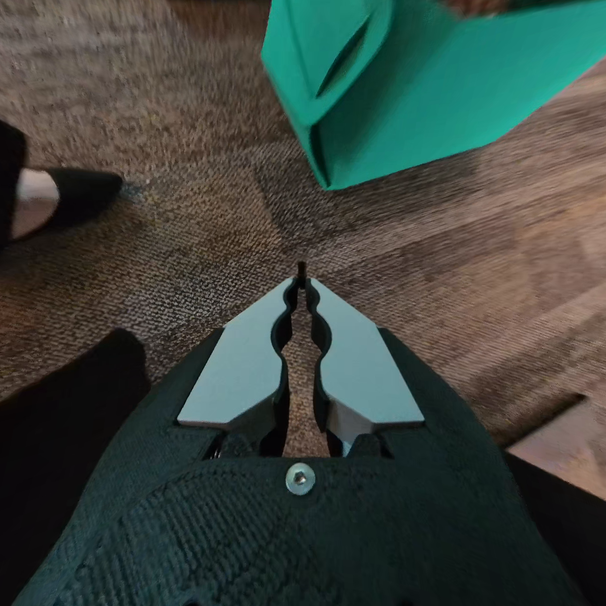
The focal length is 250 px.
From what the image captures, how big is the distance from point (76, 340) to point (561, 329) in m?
0.943

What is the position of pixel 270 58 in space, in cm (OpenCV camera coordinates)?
(-5.3, -39.1, 40.7)

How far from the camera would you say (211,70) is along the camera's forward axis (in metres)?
0.436

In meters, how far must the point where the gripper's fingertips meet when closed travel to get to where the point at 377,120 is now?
0.262

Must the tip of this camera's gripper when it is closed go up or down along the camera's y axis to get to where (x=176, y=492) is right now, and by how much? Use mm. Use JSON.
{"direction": "down", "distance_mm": 50}

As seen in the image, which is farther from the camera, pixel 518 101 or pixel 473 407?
pixel 473 407

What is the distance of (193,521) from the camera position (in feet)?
0.147

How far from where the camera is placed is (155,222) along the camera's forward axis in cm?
40.2

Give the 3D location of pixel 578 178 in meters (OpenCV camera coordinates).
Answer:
(0.682, -0.309, 0.629)

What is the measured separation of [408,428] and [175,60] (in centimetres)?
61.3

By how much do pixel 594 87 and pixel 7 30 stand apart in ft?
4.075

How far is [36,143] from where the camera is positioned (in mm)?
372

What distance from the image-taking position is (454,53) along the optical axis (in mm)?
233

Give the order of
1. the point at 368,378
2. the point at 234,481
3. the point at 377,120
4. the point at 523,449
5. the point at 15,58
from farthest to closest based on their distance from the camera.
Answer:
1. the point at 523,449
2. the point at 15,58
3. the point at 377,120
4. the point at 368,378
5. the point at 234,481

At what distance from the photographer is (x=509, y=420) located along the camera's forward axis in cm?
53.1

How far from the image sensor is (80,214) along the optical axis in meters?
0.368

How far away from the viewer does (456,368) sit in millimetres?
512

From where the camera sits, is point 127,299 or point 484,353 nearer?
point 127,299

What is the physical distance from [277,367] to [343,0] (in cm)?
34.5

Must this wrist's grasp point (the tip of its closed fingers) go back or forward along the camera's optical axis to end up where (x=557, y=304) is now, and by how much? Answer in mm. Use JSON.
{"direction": "forward", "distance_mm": 431}

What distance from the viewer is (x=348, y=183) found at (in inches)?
16.89

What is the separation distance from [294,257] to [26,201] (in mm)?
351

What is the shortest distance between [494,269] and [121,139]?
2.420 feet

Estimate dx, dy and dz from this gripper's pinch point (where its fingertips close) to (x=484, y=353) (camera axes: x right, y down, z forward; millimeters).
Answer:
(377, 120, 376)

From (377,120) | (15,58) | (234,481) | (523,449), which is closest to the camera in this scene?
(234,481)

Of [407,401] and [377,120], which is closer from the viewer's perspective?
[407,401]

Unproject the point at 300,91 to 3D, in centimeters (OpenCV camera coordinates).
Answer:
(-0.3, -27.6, 33.1)
